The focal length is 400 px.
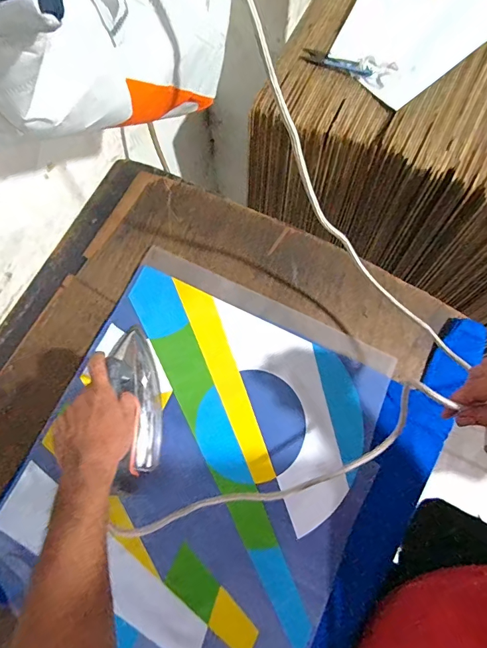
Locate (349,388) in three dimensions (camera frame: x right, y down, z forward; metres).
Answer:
(0.153, 0.093, 0.571)

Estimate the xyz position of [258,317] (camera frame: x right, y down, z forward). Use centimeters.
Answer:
(2.3, -1.0, 60.1)

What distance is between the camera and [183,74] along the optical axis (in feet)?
1.142

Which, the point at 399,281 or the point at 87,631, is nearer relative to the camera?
the point at 87,631

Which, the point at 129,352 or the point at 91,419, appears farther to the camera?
the point at 129,352

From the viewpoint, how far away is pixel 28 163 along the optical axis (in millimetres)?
501

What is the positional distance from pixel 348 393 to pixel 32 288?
0.524m

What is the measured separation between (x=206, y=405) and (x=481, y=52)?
747 millimetres

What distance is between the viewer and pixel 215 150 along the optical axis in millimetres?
1040

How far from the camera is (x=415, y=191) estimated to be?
0.680m

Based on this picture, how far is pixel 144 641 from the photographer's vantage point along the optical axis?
498mm

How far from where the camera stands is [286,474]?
54.4 centimetres

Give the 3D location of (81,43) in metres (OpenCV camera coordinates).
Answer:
(-0.095, -0.164, 0.231)

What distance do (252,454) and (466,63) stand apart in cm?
73.2

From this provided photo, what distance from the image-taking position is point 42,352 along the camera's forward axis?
0.596 m

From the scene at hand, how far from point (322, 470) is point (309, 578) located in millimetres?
137

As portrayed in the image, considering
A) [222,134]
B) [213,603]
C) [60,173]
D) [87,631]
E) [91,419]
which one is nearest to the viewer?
[87,631]

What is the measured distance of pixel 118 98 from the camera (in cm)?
28.6

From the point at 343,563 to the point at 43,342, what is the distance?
1.749ft

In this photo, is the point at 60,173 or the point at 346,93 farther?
the point at 346,93

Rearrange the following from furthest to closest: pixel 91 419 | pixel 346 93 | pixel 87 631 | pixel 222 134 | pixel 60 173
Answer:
pixel 222 134, pixel 346 93, pixel 60 173, pixel 91 419, pixel 87 631

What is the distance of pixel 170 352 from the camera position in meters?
0.594

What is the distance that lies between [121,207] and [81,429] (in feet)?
1.266
